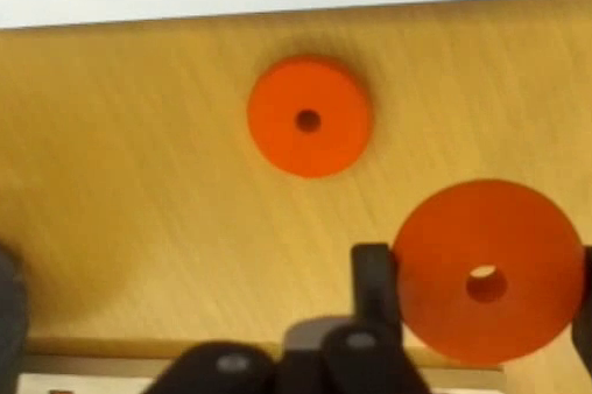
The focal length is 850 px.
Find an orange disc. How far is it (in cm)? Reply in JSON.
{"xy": [487, 246], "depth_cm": 16.4}
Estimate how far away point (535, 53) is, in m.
0.242
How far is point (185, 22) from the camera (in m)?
0.254
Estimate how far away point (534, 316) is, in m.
0.163
